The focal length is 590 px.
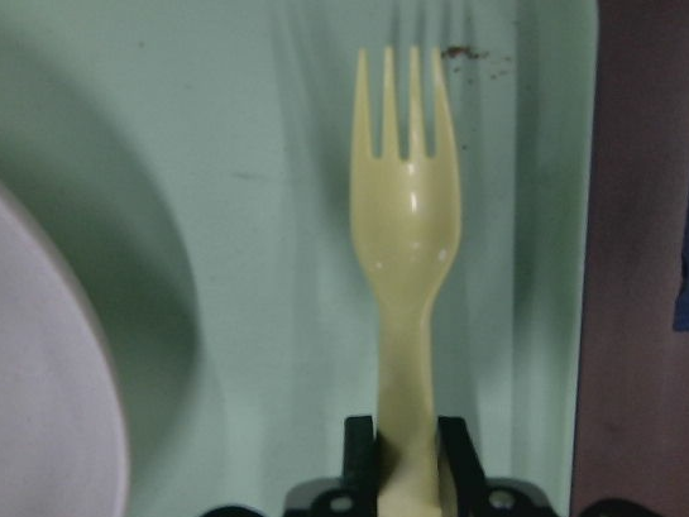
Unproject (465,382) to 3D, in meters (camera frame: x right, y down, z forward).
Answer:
(0.036, 0.037, 0.176)

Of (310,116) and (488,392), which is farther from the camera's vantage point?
(488,392)

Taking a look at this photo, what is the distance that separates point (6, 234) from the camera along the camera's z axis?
0.143 meters

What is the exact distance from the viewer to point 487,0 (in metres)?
0.140

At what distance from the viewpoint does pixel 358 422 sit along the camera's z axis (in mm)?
154

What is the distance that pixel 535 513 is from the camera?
110 millimetres

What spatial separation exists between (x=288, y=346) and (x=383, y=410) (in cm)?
3.7

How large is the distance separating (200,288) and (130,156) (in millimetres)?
40

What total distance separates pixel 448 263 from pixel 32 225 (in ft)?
0.318

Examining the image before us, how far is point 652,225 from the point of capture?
16.1 centimetres

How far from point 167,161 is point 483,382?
0.110 m

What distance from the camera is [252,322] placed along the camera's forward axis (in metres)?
0.168

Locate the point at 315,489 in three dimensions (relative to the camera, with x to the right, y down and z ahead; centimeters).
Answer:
(-0.6, 4.8, 12.2)

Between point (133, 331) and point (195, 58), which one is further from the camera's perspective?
point (133, 331)

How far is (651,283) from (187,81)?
0.139 meters

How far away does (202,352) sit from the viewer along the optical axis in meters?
0.171

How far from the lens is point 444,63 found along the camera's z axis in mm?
145

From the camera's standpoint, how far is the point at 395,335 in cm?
14.6

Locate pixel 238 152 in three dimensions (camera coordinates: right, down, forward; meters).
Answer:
(-0.027, -0.027, 0.151)

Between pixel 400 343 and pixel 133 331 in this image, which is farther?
pixel 133 331
